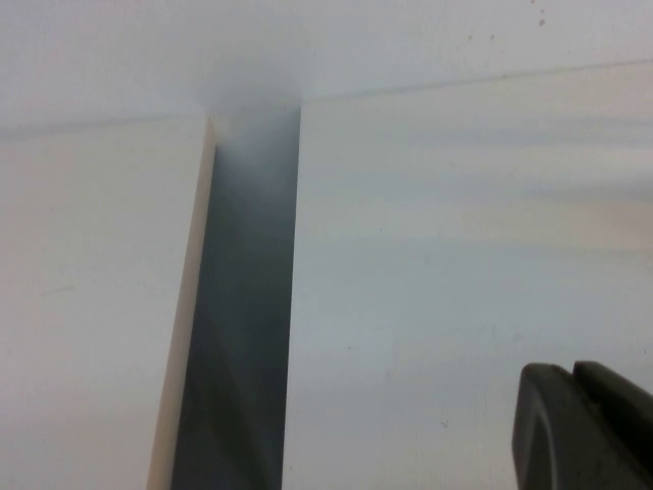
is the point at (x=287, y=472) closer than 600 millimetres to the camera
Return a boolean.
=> True
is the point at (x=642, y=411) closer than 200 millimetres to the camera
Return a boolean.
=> True
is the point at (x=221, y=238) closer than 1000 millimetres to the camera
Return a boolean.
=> True
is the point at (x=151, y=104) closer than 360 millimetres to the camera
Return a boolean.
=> False
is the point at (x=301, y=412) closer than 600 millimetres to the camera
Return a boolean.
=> True
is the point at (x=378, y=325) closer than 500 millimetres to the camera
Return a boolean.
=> True
